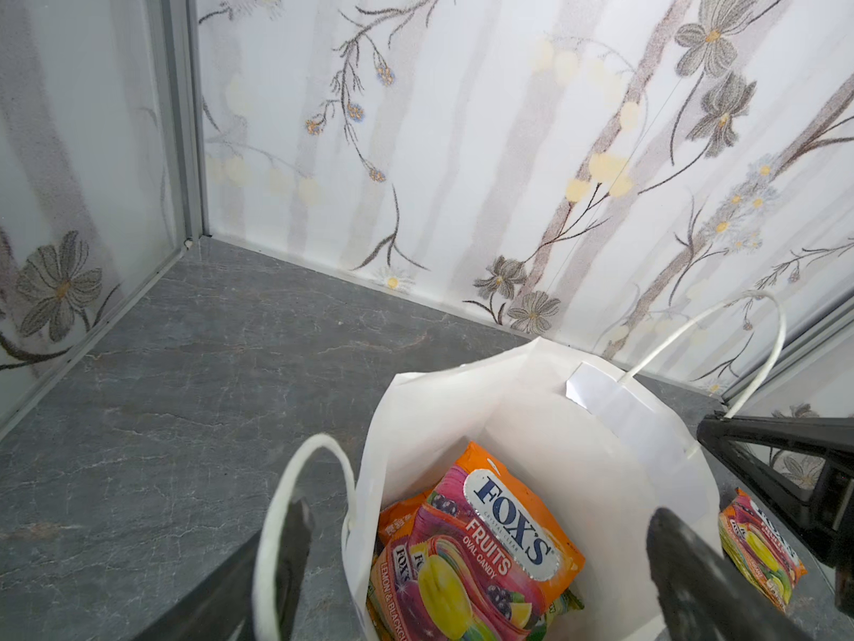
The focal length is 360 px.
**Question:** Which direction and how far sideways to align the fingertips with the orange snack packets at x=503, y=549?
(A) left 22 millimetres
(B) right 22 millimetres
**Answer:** B

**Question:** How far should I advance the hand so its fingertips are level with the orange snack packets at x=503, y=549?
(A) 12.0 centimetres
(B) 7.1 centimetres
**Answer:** A

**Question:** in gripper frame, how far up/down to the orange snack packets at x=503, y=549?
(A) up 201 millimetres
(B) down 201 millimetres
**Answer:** B

